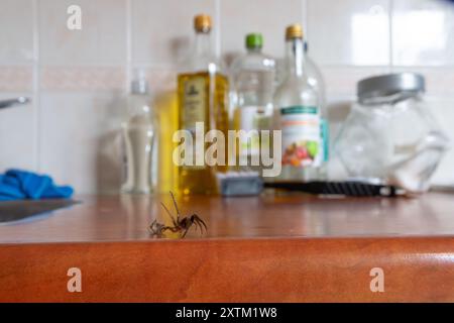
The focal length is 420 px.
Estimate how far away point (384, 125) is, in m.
0.79
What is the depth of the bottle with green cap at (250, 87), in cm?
80.9
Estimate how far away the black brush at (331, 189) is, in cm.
62.5
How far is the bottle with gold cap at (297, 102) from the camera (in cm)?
73.5
